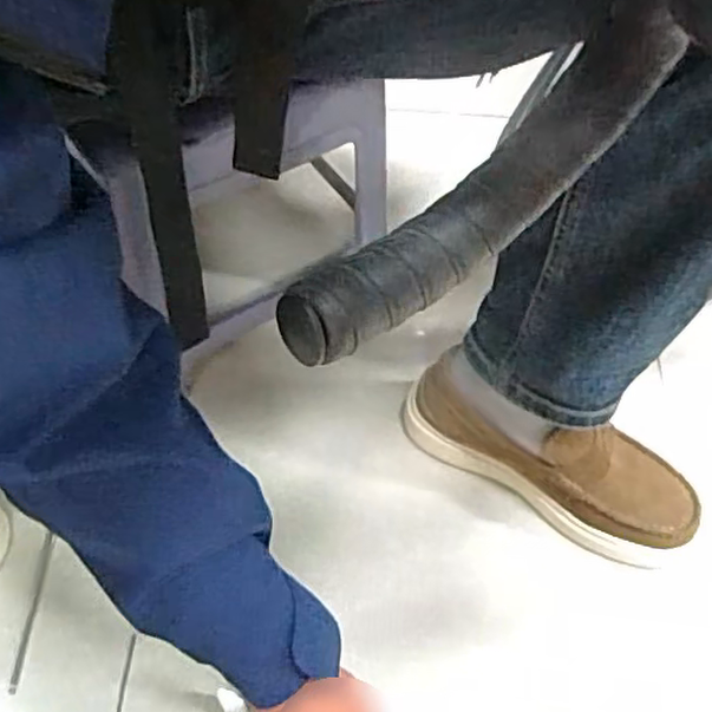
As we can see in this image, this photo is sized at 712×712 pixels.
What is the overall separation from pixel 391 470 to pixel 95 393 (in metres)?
0.38

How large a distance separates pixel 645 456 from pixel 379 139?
1.173ft

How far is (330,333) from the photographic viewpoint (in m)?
0.24

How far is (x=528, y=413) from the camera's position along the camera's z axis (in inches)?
24.86

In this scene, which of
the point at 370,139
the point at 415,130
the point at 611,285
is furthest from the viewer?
the point at 415,130

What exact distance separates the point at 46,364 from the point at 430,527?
0.41m

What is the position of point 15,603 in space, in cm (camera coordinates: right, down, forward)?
(-28.1, 20.6, 61.7)

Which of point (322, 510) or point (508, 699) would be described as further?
point (322, 510)

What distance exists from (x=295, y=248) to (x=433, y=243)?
0.58m

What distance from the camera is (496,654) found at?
607mm

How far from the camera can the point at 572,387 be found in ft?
1.86

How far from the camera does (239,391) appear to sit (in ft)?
2.32

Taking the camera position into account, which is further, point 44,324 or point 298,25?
point 298,25

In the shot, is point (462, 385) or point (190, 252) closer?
point (190, 252)

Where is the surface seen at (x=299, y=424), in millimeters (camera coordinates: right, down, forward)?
(-52, 66, 713)

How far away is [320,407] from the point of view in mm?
727

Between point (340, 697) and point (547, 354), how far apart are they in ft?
0.91

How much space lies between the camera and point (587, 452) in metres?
0.64

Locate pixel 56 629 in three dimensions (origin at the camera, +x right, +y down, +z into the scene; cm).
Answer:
(-24.3, 22.4, 60.5)

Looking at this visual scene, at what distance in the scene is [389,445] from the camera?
721mm

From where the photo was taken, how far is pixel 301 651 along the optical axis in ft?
1.45

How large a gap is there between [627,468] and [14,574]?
533 mm

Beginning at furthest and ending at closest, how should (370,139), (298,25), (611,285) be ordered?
(370,139)
(611,285)
(298,25)
